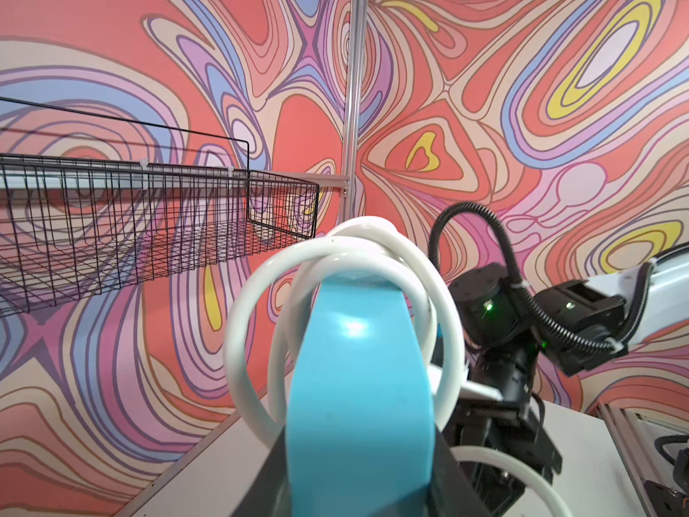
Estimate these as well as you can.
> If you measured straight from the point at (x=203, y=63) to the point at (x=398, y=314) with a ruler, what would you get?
Best guess: 54.7cm.
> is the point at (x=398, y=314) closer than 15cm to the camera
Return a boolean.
True
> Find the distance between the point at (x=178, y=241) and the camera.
Close to 47.8cm.
